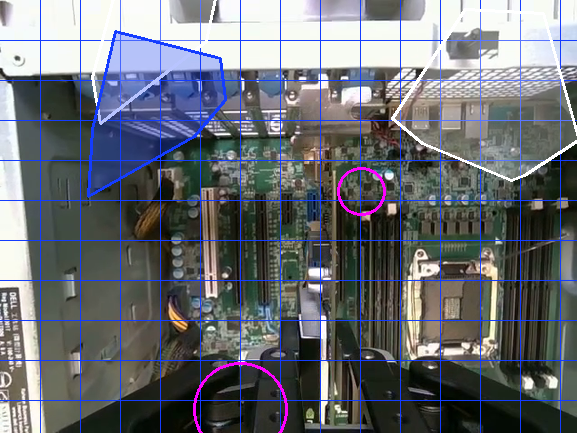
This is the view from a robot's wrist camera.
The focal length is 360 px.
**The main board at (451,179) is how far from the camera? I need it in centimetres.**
Relative to the camera, the main board at (451,179) sits at a depth of 28.5 cm.

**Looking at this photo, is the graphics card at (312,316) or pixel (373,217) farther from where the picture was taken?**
In this photo, of the graphics card at (312,316) and pixel (373,217), the more distant one is pixel (373,217).

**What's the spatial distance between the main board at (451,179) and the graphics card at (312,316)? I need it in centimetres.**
Straight-line distance, the main board at (451,179) to the graphics card at (312,316): 20.3 cm.

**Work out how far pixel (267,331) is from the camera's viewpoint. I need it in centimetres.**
Pixel (267,331) appears at a camera distance of 29.4 cm.

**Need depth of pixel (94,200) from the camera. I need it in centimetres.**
The photo places pixel (94,200) at a depth of 18.9 cm.

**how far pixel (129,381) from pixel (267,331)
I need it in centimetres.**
The straight-line distance between pixel (129,381) and pixel (267,331) is 11.0 cm.

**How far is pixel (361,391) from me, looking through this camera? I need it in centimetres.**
Pixel (361,391) has a depth from the camera of 8.8 cm.

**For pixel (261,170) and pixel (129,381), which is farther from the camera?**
As for pixel (261,170) and pixel (129,381), the farther away is pixel (261,170).

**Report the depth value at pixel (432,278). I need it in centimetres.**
Pixel (432,278) appears at a camera distance of 28.8 cm.

